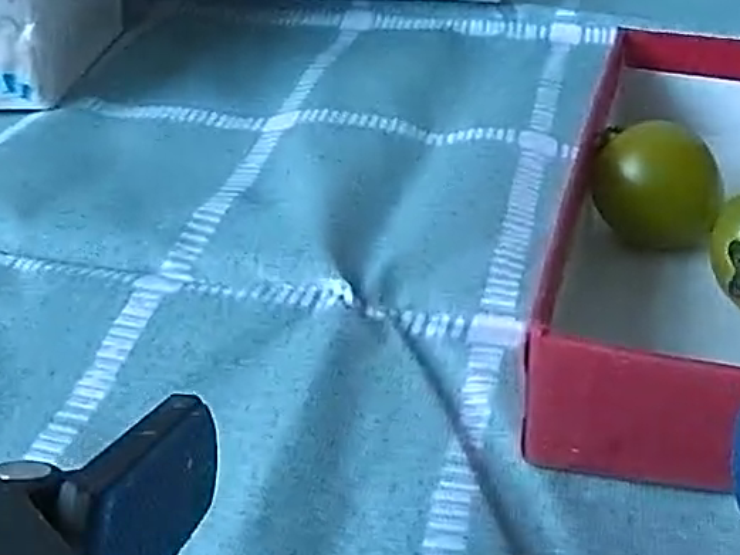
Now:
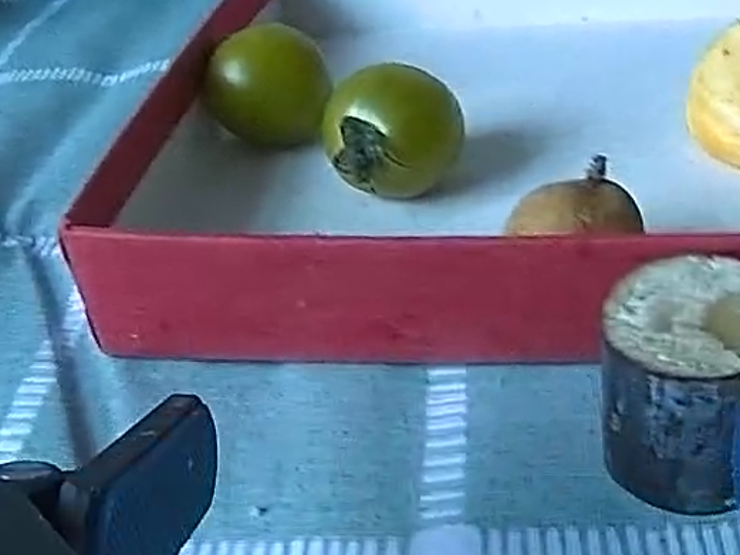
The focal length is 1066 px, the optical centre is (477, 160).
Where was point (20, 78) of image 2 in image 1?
[332, 120]
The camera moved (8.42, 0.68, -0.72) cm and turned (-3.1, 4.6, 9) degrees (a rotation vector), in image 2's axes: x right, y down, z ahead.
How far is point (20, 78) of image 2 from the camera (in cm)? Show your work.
In image 1: (332, 120)
Lens distortion: too large to triangulate
Estimated depth ≈ 35.7 cm
